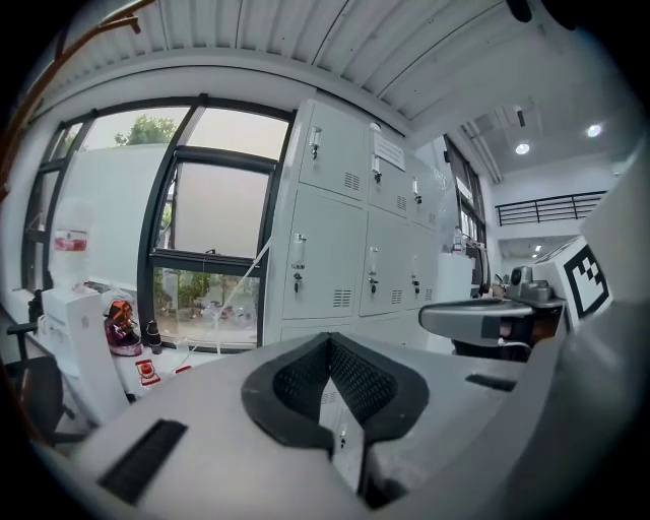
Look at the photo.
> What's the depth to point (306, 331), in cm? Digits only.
48.1
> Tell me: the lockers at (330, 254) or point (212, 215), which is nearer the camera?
lockers at (330, 254)
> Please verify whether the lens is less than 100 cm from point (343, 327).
yes
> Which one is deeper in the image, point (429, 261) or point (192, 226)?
point (192, 226)
